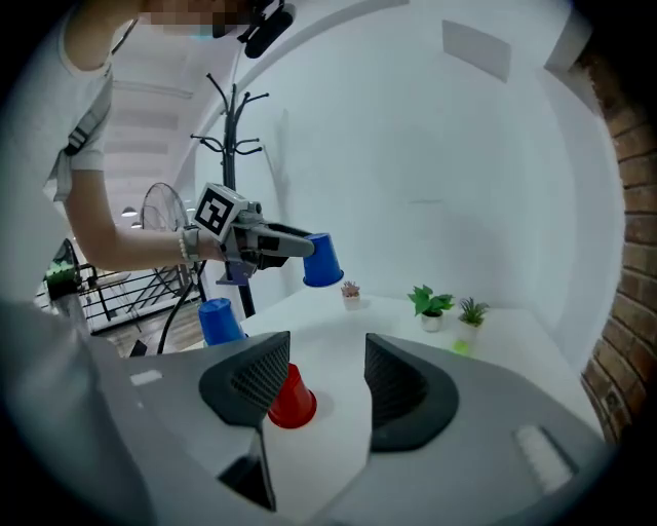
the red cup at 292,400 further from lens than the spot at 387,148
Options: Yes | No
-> No
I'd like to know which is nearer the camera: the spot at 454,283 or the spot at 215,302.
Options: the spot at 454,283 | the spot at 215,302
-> the spot at 215,302
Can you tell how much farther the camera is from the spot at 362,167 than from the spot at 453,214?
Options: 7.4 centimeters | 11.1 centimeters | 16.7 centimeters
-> 11.1 centimeters
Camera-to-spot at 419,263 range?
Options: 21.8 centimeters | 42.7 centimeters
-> 42.7 centimeters
